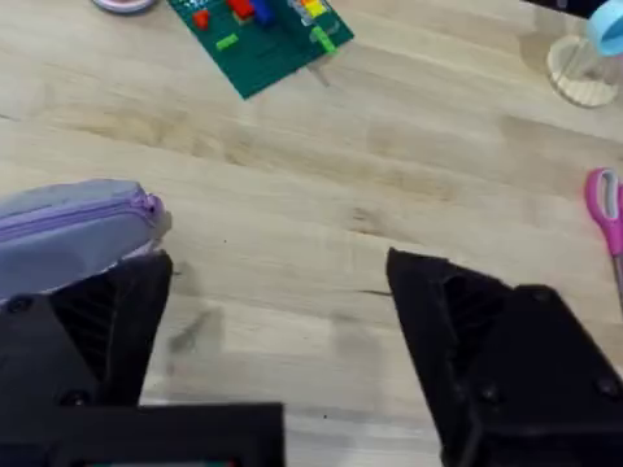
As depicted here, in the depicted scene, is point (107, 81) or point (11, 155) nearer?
point (11, 155)

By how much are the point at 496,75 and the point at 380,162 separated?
20.6 centimetres

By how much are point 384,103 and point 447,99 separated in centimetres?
8.0

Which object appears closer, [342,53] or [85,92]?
[85,92]

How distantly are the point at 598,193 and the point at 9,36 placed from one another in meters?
0.66

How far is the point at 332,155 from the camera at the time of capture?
504 mm

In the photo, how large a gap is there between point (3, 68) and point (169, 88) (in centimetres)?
15.6

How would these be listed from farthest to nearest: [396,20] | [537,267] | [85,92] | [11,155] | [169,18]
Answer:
[396,20] → [537,267] → [169,18] → [85,92] → [11,155]

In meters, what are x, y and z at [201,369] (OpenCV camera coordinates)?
(-0.097, 0.119, 0.412)

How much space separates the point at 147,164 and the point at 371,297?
0.25 metres

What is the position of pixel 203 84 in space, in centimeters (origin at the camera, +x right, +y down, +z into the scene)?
(-11.3, -15.5, 48.5)

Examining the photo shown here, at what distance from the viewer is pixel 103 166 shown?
43.4cm

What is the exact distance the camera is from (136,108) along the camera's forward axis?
0.46 metres

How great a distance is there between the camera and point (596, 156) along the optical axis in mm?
605

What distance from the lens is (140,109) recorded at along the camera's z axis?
0.46 m

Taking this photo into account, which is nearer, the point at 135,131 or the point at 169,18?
the point at 135,131

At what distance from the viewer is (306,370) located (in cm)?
43.7

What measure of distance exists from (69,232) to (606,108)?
64.7 cm

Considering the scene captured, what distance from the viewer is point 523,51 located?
24.44 inches

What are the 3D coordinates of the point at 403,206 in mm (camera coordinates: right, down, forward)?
(96, -28, 511)

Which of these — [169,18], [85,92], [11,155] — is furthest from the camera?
[169,18]

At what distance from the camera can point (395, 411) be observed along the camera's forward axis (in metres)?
0.45

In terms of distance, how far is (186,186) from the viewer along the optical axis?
0.45m
